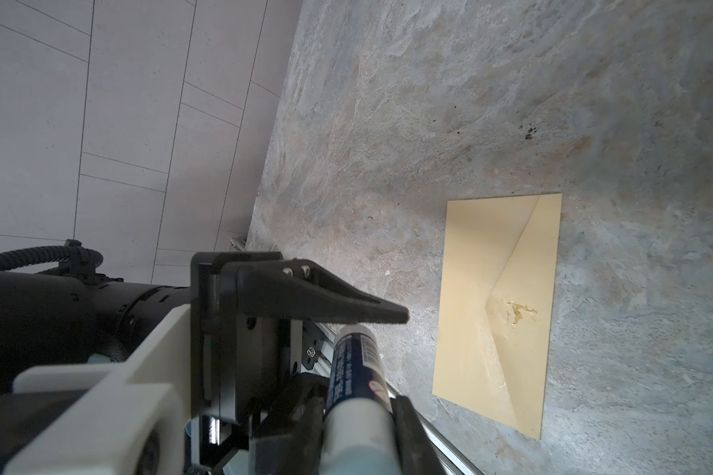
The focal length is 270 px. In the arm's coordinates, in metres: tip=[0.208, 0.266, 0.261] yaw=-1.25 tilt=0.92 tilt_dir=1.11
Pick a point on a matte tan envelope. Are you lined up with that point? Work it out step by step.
Matte tan envelope: pixel (498, 308)
Where the gripper would land, going straight down: (349, 414)
Offset right in the image ≈ -0.014 m (measured parallel to the ground, though from here the point appears right of the landing spot)
Offset up in the image ≈ 0.026 m
Image right, in the arm's axes = (cos(yaw), sin(yaw)) = (cos(-1.25), sin(-1.25)) = (0.315, -0.949)
Image up, in the arm's axes = (-sin(yaw), cos(yaw)) = (0.949, 0.315)
Move = offset right × image right + offset up × image up = -0.014 × (0.315, -0.949) + 0.026 × (0.949, 0.315) = (0.020, 0.021) m
New position = tip + move = (0.208, 0.266) + (0.020, 0.021) = (0.228, 0.287) m
Length of the move = √(0.020² + 0.021²) = 0.029 m
Lined up (within 0.02 m)? 0.029 ≥ 0.02, so no
